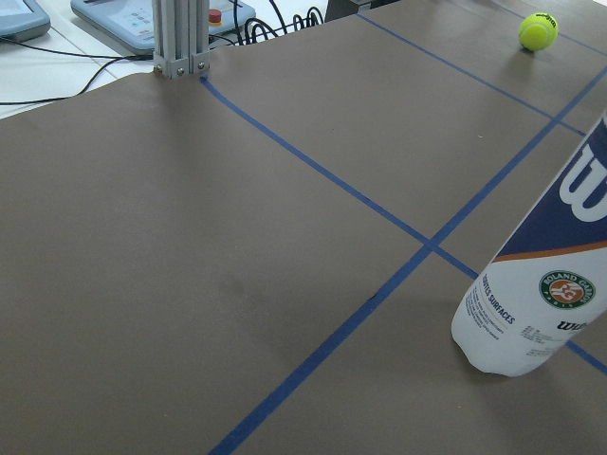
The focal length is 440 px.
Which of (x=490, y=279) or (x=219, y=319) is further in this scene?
(x=219, y=319)

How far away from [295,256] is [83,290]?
174 millimetres

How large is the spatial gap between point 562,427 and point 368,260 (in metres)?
0.199

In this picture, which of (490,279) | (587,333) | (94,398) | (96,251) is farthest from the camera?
(587,333)

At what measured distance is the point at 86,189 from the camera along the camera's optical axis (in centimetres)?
40.9

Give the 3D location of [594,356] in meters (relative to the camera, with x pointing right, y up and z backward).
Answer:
(0.253, -0.111, -0.381)

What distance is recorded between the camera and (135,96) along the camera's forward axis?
0.518 meters

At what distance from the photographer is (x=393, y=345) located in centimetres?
35.4

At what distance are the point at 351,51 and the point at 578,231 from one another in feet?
1.790

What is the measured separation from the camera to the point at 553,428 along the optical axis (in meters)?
0.330

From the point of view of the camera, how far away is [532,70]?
0.782 meters

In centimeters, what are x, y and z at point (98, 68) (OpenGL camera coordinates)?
(-34.1, 26.7, -72.9)

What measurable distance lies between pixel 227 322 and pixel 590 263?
0.805 feet

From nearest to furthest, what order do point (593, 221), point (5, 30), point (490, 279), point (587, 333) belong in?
1. point (593, 221)
2. point (490, 279)
3. point (587, 333)
4. point (5, 30)

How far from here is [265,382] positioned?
0.315 meters

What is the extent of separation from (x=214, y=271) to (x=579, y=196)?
267 mm

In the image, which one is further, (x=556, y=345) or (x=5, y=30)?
(x=5, y=30)

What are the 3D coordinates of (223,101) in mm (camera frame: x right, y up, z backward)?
(-99, 158, -544)

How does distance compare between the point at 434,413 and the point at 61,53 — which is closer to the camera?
the point at 434,413

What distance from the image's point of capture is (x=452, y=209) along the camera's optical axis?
1.584 ft

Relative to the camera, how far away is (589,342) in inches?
15.40

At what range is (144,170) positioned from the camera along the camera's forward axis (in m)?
0.439

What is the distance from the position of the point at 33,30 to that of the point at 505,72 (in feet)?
2.656
